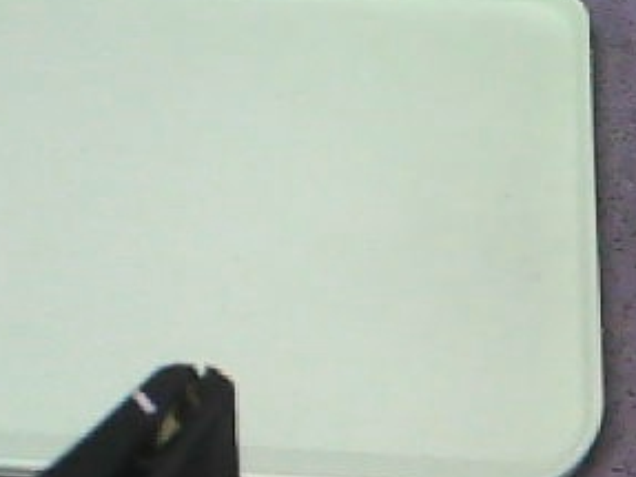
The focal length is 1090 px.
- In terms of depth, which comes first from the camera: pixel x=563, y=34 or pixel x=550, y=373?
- Closer: pixel x=550, y=373
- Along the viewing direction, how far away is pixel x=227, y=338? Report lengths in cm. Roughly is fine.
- Its depth is about 37 cm.
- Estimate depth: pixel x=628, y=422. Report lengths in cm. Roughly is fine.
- Around 34 cm.
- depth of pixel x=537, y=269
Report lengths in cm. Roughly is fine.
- 38 cm from the camera.
